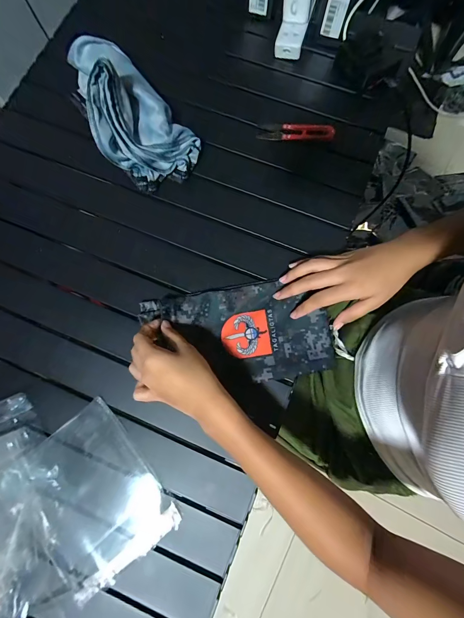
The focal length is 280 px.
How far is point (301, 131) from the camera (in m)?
0.420
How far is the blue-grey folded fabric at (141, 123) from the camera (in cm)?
38.6
